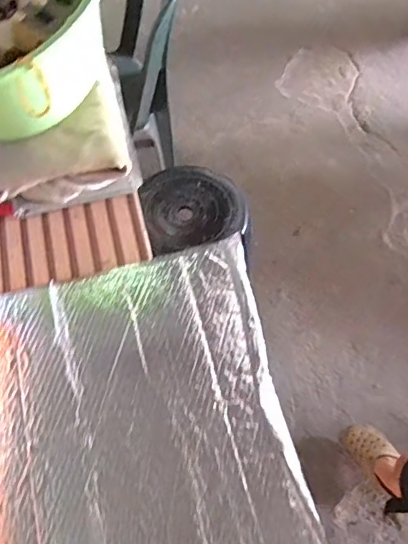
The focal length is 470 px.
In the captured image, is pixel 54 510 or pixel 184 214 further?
pixel 184 214

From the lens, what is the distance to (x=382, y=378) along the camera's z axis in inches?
59.68

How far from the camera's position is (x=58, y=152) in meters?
0.819

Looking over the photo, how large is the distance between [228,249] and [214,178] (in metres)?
0.397

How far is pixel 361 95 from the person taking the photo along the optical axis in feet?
7.321

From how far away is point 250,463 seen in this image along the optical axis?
2.049 feet

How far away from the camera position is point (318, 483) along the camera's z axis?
1.323 meters

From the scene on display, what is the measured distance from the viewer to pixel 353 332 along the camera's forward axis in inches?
63.19

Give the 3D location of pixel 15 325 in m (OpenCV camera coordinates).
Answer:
(-0.305, 0.087, 0.731)

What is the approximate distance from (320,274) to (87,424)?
1.239 meters

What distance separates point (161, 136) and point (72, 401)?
3.819ft

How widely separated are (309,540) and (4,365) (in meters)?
0.500

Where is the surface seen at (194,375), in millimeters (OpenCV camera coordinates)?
(-15, 156, 689)

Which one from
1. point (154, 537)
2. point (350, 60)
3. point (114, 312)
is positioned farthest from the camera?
point (350, 60)

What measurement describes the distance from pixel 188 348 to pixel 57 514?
30.0 cm

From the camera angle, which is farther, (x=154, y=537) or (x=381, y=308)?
(x=381, y=308)

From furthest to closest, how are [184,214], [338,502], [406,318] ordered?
[406,318] > [338,502] > [184,214]

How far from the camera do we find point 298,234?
6.051 ft

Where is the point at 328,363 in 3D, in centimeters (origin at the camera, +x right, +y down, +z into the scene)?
(39.4, 30.6, 155.5)

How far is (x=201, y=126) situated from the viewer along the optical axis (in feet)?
6.870

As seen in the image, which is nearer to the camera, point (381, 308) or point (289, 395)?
point (289, 395)

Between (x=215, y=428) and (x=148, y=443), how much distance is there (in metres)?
0.097

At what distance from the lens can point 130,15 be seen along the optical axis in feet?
5.518
